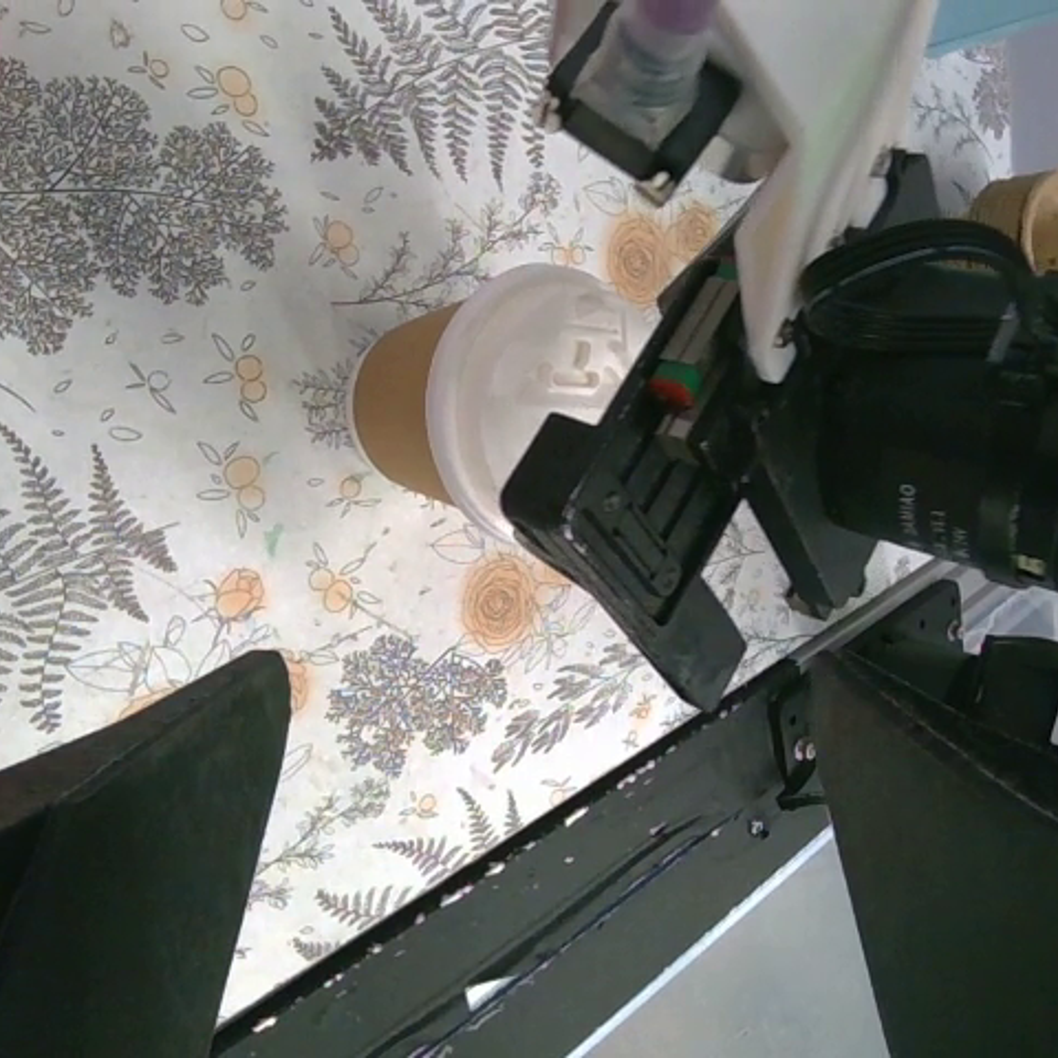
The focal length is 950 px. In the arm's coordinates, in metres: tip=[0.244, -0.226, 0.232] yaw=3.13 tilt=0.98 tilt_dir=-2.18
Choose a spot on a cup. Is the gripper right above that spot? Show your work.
Cup: at (477, 397)
Spot straight below the gripper: (134, 535)
Offset right in the image ≈ 0.070 m
Offset up in the image ≈ 0.045 m
Image right, in the arm's axes = (cos(yaw), sin(yaw)) = (cos(3.13), sin(3.13)) = (-1.000, 0.012)
Image up, in the arm's axes = (-sin(yaw), cos(yaw)) = (-0.012, -1.000)
Move = offset right * image right + offset up * image up = 0.070 * (-1.000, 0.012) + 0.045 * (-0.012, -1.000) = (-0.071, -0.044) m
New position = tip + move = (0.244, -0.226) + (-0.071, -0.044) = (0.173, -0.270) m
Distance to move = sqrt((-0.071)^2 + (-0.044)^2) = 0.084 m
Lined up (within 0.02 m)? 0.084 >= 0.02, so no
